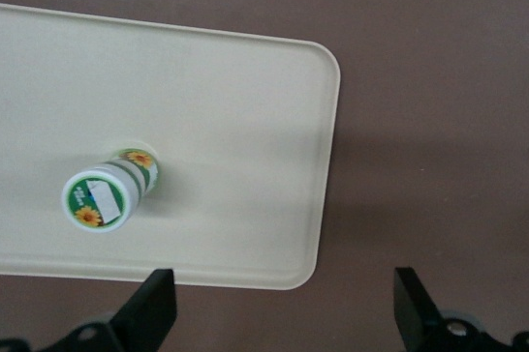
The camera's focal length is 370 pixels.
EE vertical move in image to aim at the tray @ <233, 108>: up
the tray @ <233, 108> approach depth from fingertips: 22.8 centimetres
